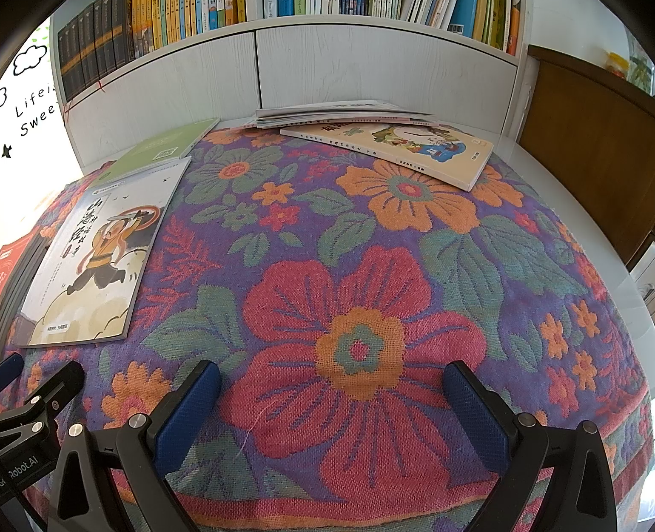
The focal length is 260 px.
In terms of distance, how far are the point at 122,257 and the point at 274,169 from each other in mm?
149

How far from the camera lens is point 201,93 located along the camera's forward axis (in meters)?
0.361

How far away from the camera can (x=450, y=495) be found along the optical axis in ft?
0.210

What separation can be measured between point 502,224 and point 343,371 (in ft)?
0.547

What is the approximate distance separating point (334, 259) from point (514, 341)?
0.110 m

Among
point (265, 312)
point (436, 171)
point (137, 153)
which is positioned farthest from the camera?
point (137, 153)

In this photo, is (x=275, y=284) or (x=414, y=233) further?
(x=414, y=233)

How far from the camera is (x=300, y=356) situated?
10.8cm

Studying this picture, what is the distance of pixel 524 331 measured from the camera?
0.111 metres

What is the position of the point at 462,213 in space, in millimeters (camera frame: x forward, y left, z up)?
(178, -101, 42)

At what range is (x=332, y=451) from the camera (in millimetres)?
81

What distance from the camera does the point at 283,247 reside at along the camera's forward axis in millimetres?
154

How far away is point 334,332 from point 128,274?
141mm

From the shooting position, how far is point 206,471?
0.072 metres

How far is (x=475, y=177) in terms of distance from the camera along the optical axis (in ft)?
0.663

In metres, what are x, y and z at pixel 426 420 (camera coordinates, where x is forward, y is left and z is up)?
(0.087, -0.040, -0.062)

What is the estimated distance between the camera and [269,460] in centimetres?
7.8

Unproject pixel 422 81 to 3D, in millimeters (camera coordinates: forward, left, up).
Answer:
(361, -165, 334)

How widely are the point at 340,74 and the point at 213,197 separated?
33.9 cm

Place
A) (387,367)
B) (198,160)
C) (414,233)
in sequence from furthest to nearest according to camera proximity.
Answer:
1. (198,160)
2. (414,233)
3. (387,367)

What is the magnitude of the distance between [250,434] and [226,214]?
147 mm

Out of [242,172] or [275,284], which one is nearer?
[275,284]
